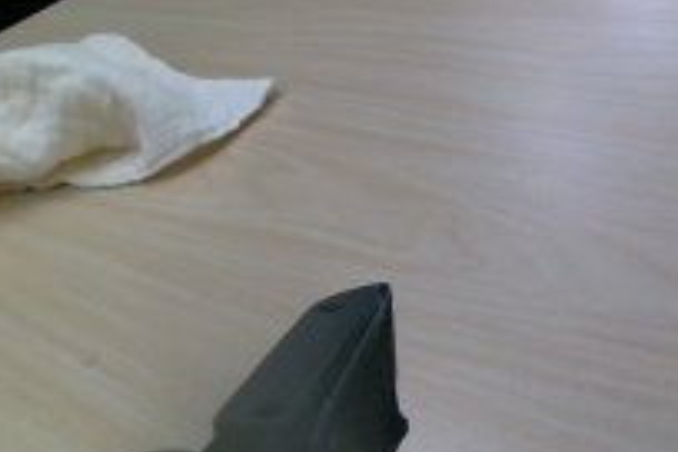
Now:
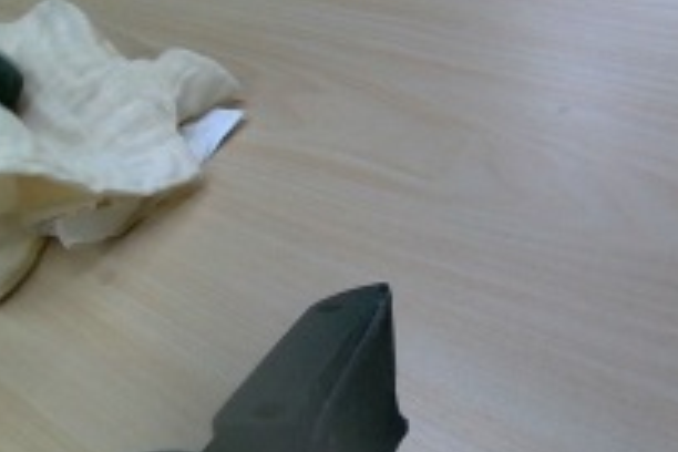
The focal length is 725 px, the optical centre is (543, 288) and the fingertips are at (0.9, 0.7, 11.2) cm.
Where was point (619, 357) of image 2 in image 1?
[575, 413]
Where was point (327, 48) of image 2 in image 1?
[300, 129]
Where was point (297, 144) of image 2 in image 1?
[270, 223]
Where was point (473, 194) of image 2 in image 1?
[436, 263]
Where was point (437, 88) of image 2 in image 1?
[403, 162]
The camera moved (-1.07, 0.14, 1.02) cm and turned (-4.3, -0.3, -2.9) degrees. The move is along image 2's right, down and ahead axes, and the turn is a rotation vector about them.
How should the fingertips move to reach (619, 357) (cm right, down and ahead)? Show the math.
Same point in image 1: (575, 413)
Lens distortion: small
With the camera's turn undone = (575, 413) rotated by (4.3, 0.3, 2.9) degrees = (574, 359)
Parallax in x = 574 - 619 = -45 px
Pixels from centre = 574 - 543 = 31 px
Depth = (focal length · move right - pixels from centre · move ahead) / parallax = (725 · (-1.07) - 31 · 1.02) / (-45) = (-775.75 - 31.62) / (-45) = -807.37 / (-45) = 17.9 cm
Right of the camera = (x - centre x) · depth / focal length = (619 - 543) · 17.9 / 725 = 1.9 cm
Down from the camera = (y - centre y) · depth / focal length = (357 - 288) · 17.9 / 725 = 1.7 cm
From the fingertips = (right, down, depth) - fingertips = (1.9, 1.7, 17.9) - (0.9, 0.7, 11.2) = (1.0, 1.0, 6.7) cm
Would closing now pinch that exact spot? no
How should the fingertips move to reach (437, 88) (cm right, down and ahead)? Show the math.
Same point in image 1: (403, 162)
Lens distortion: small
With the camera's turn undone = (403, 162) rotated by (4.3, 0.3, 2.9) degrees = (413, 98)
Parallax in x = 413 - 437 = -24 px
Pixels from centre = 413 - 543 = -130 px
Depth = (focal length · move right - pixels from centre · move ahead) / parallax = (725 · (-1.07) - (-130) · 1.02) / (-24) = (-775.75 - (-132.6)) / (-24) = -643.15 / (-24) = 26.8 cm
Right of the camera = (x - centre x) · depth / focal length = (437 - 543) · 26.8 / 725 = -3.9 cm
Down from the camera = (y - centre y) · depth / focal length = (88 - 288) · 26.8 / 725 = -7.4 cm
From the fingertips = (right, down, depth) - fingertips = (-3.9, -7.4, 26.8) - (0.9, 0.7, 11.2) = (-4.8, -8.1, 15.6) cm
Would closing now pinch that exact spot? no
